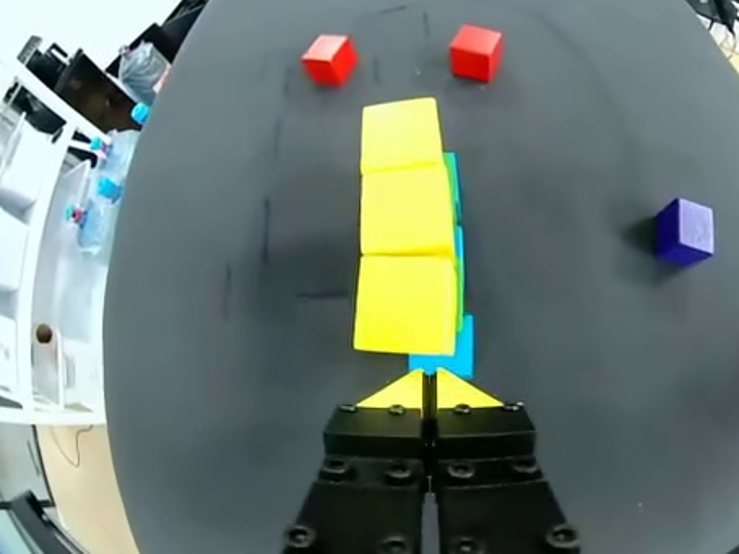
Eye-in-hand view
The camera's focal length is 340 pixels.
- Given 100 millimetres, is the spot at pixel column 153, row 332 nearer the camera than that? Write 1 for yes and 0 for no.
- 0
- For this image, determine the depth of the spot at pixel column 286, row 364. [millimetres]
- 209 millimetres.
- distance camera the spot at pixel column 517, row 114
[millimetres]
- 201 millimetres.
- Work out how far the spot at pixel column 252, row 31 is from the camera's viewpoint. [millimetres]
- 310 millimetres.
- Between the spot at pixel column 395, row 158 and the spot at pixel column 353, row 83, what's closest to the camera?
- The spot at pixel column 395, row 158.
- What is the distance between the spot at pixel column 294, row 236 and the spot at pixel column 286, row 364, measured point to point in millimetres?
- 84 millimetres.
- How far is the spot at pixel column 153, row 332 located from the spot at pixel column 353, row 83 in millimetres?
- 265 millimetres.
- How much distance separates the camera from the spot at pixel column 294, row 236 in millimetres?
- 226 millimetres.
